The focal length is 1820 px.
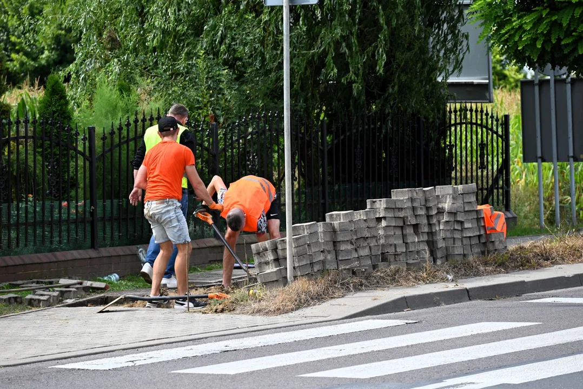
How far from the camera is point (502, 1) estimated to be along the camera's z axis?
2870cm

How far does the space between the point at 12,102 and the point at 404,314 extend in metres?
21.9

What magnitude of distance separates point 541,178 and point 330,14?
616cm

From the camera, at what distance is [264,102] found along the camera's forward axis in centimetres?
3153

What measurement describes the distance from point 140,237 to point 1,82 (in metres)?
3.15

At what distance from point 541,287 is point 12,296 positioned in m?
6.24

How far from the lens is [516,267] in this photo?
23.0 metres

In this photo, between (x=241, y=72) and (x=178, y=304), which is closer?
(x=178, y=304)

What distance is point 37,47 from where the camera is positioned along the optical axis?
251ft

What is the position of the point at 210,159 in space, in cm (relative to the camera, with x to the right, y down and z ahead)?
(-119, -52, 2673)

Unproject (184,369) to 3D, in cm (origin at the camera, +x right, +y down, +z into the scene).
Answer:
(-77, 125, 1298)

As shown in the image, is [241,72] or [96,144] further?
[241,72]

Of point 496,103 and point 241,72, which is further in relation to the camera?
point 496,103

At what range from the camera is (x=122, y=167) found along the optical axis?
25297mm

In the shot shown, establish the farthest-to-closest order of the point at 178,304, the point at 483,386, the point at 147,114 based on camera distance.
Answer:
the point at 147,114 → the point at 178,304 → the point at 483,386

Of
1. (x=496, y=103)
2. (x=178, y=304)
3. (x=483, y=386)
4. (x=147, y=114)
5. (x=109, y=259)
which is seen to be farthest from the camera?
(x=496, y=103)

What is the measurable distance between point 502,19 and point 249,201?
10.3m

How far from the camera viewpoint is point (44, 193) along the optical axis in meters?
22.5

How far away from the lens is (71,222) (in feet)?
76.3

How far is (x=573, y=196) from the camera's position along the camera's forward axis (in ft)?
114

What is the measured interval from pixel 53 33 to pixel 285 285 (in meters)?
27.3

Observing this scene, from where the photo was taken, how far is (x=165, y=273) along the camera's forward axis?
21.7 metres

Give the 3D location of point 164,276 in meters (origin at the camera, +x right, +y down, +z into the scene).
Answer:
(-1.53, 0.98, 21.78)
